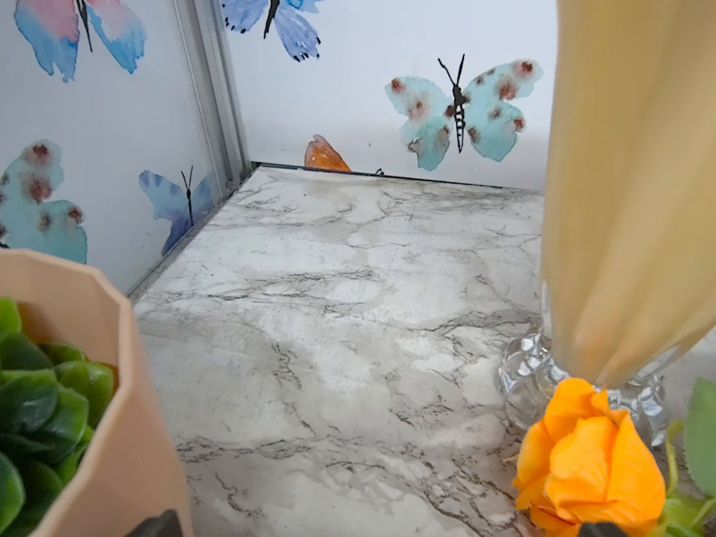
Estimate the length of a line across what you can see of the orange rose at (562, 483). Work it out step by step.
True span ≈ 5.8 cm
Edge pixels: (518, 509), (640, 440)
Span in the image = √((640 − 518)² + (509 − 440)²) = 140 px
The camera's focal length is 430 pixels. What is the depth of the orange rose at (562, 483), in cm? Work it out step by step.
Distance = focal length × true span / span in the image = 430 × 5.8 / 140 = 17.8 cm
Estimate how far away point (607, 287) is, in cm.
16.8
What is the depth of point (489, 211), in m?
0.410
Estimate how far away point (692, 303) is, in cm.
15.9
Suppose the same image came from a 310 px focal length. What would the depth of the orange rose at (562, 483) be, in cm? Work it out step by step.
Distance = focal length × true span / span in the image = 310 × 5.8 / 140 = 12.8 cm
